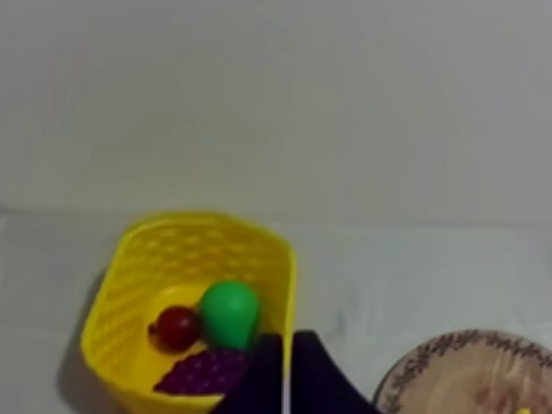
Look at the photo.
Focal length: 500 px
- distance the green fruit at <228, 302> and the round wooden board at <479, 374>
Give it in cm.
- 32.8 centimetres
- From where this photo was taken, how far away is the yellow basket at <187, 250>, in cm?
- 59.0 centimetres
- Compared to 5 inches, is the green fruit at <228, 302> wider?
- no
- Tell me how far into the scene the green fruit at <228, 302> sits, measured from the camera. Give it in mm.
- 545 millimetres
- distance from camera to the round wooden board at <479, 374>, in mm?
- 574 millimetres
